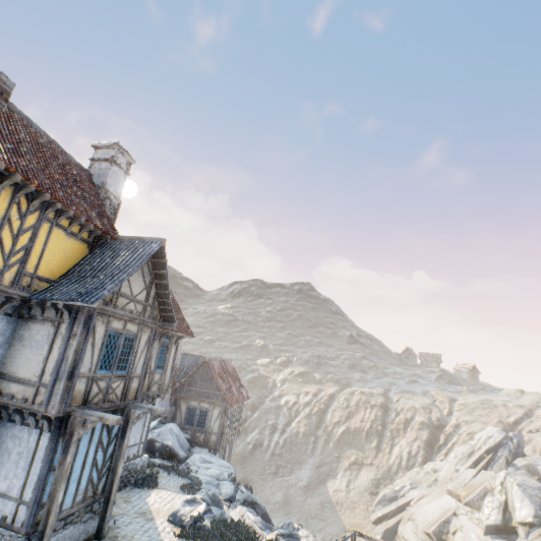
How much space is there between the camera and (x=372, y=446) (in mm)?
46849

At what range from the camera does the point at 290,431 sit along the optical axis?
49238 mm

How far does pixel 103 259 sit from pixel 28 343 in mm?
3371

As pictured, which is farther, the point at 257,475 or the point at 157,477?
the point at 257,475

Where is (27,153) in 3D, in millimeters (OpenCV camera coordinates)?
(-7457, -3610, 9653)

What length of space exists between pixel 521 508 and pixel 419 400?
35.9 metres

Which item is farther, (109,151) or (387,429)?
(387,429)

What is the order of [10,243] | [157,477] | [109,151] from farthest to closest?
1. [157,477]
2. [109,151]
3. [10,243]

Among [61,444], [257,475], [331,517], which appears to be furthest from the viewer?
[257,475]

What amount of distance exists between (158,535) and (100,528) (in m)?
1.99

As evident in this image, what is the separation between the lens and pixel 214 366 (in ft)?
81.5

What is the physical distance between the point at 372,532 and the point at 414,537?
14.0 ft

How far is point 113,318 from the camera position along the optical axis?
10.7 meters

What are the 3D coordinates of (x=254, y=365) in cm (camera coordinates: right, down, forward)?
(-365, 2126, 7357)

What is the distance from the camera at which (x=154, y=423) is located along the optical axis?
21.4 m

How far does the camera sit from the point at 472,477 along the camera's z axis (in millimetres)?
32746

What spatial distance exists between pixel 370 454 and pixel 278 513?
1632cm

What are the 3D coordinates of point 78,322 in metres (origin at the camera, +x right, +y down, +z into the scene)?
(-5.67, 1.54, 9.48)

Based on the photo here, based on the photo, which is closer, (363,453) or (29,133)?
(29,133)

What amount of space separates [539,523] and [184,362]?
28452 millimetres

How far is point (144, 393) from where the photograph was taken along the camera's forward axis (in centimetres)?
1480

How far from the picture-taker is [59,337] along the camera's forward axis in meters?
9.42

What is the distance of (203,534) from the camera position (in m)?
11.7
